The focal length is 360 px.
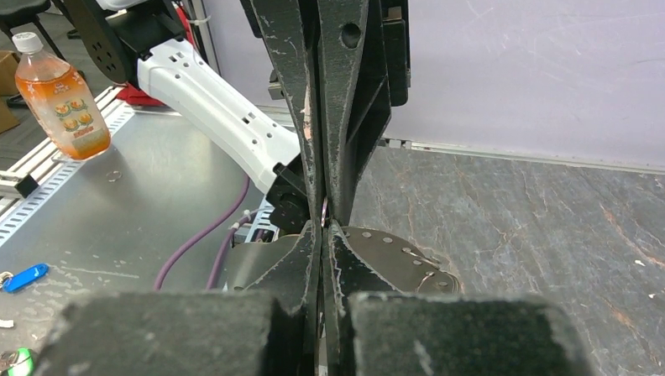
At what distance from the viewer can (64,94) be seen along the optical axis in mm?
536

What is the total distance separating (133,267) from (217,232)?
114 millimetres

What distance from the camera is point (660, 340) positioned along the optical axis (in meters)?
0.398

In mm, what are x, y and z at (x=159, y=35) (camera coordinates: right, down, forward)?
(-189, -166, 390)

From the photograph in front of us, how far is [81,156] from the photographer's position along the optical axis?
60.4cm

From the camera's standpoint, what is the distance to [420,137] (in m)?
0.714

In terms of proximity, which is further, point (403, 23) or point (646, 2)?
point (646, 2)

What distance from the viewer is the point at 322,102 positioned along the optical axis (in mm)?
146

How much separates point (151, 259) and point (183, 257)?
1.65 inches

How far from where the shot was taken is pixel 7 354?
39.0cm

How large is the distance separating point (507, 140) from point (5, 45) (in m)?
3.403

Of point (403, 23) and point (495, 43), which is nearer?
point (403, 23)

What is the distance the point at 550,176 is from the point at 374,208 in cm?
29.2

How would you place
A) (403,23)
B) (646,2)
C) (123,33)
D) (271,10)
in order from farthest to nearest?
(646,2) > (123,33) > (403,23) > (271,10)

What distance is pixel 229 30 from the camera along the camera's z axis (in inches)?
24.70

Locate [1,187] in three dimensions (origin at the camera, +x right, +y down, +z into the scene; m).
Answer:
(-0.516, -0.001, 0.552)

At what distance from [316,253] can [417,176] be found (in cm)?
50.3

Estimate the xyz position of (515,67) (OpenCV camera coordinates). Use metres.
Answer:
(0.296, -0.194, 0.585)

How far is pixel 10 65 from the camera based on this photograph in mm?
2227

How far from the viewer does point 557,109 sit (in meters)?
0.622

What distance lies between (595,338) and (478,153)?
320 millimetres

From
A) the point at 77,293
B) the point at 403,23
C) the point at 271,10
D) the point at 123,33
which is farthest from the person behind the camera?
the point at 77,293

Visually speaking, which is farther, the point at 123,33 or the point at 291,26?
the point at 123,33
